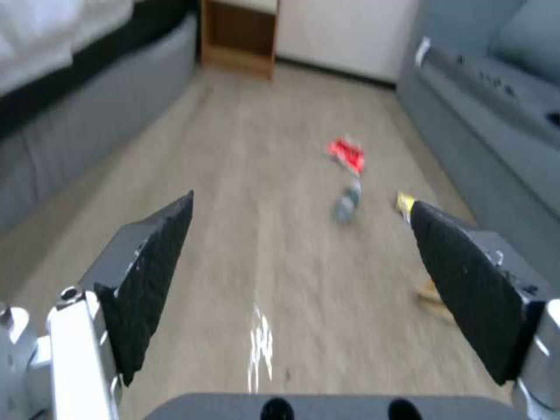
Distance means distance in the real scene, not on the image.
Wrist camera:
- Kindly provide the distance between point [497, 80] and point [388, 99].
- 0.789 m
- Kindly provide the distance between the red-and-white packet at [346, 154] and point [39, 171].
- 0.952 m
- Kindly provide the distance between the green label at [347, 202] and point [83, 163].
- 0.759 m
- Kindly provide the distance between point [510, 108] and point [208, 371].
- 1.063 m
- camera to the green label at [347, 202] distance pls
- 0.837 m
- Of the two, point [371, 177] and point [39, 171], which one is farther back?
- Point [371, 177]
- Work out how far the red-and-white packet at [346, 154] is from the camera's viewpoint.
- 1.122 m
